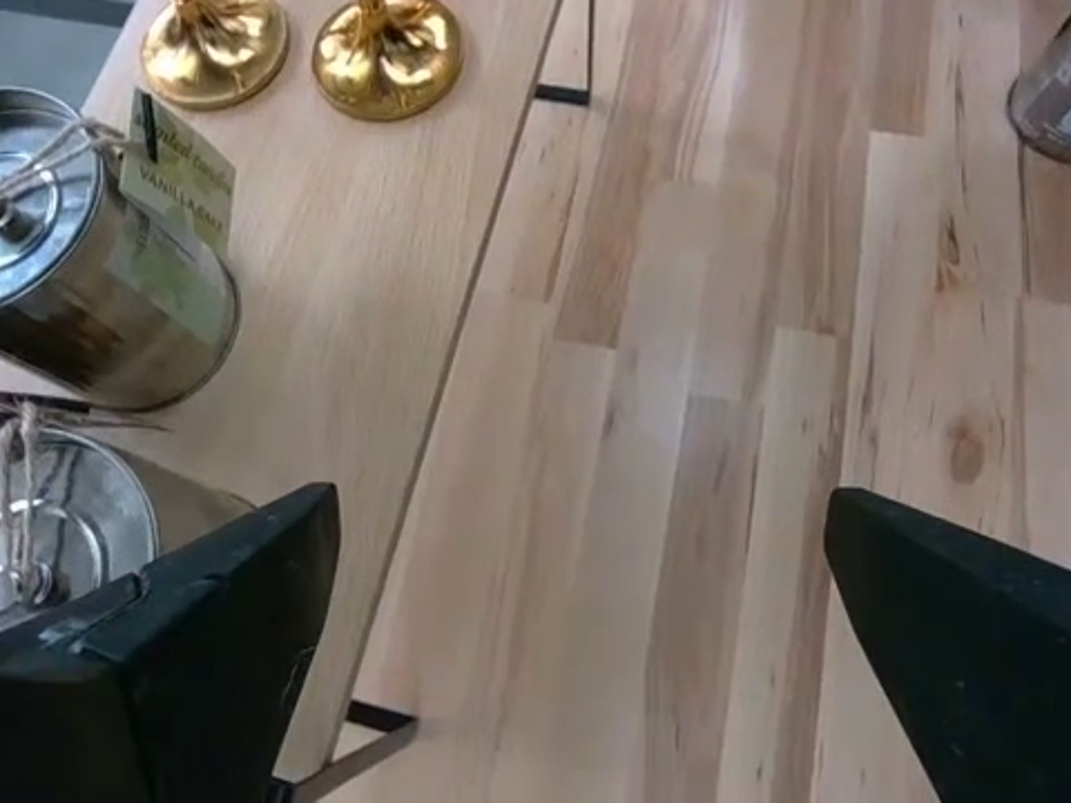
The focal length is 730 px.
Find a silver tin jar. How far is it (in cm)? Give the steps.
Position in the image: (54, 277)
Opposite edges: (0, 354), (96, 152)
Size in the image = √((96 - 0)² + (354 - 152)²) = 224 px
Real size ≈ 6.6 cm
Depth = focal length × real size / size in the image = 730 × 6.6 / 224 = 21.5 cm
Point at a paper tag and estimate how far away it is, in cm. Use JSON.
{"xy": [177, 186], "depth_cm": 23.3}
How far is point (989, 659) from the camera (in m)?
0.074
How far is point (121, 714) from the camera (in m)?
0.057
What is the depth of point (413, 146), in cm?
30.8
